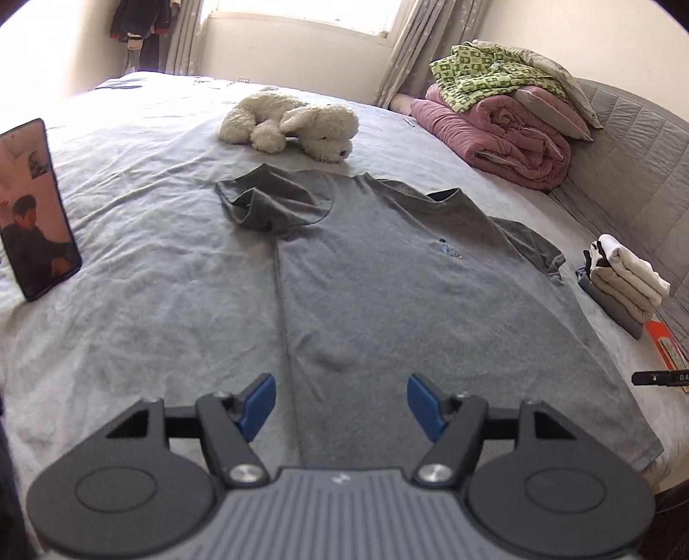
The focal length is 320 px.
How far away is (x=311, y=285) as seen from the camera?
0.307 metres

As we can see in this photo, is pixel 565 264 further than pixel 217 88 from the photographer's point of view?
No

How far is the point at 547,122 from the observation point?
0.901 meters

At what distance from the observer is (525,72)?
2.689 feet

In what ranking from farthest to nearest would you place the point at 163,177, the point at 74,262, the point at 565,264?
the point at 565,264 → the point at 163,177 → the point at 74,262

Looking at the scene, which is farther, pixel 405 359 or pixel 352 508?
pixel 405 359

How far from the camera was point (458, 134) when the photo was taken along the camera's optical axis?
39.99 inches

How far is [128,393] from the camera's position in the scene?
0.180 m

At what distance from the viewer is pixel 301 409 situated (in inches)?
8.36

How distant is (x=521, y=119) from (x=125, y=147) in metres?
1.232

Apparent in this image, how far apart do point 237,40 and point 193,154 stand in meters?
2.215

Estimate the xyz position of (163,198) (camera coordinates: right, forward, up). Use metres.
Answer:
(-0.227, 0.353, 0.134)

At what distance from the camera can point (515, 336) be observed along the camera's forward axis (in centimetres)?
34.1

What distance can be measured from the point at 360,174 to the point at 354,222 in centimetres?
21.5

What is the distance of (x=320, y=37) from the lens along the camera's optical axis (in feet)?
6.021

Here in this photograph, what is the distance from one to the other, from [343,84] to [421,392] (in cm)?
265.1

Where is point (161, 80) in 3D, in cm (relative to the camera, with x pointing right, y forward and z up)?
(-80.2, 101.8, 100.0)

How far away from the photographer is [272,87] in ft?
2.011

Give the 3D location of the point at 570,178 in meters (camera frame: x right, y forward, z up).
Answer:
(0.961, 1.017, 0.519)

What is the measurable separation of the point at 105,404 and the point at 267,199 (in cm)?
26.1

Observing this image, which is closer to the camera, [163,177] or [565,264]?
[163,177]

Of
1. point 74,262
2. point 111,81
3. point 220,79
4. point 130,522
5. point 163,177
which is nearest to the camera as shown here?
point 130,522

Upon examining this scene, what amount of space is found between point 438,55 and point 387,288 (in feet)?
8.595
